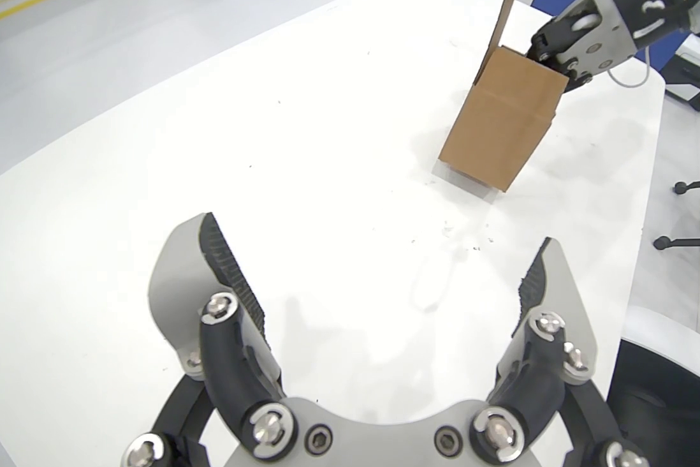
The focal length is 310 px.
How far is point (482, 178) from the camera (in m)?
0.31
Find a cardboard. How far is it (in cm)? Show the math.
Location: (507, 113)
Opposite edges: (481, 65), (559, 96)
Apparent size = √((559 - 481)² + (96 - 65)²) = 84 px
Physical size ≈ 7.1 cm
Depth = focal length × physical size / apparent size = 310 × 7.1 / 84 = 26.2 cm
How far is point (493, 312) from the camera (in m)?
0.28
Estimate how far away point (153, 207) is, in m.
0.28
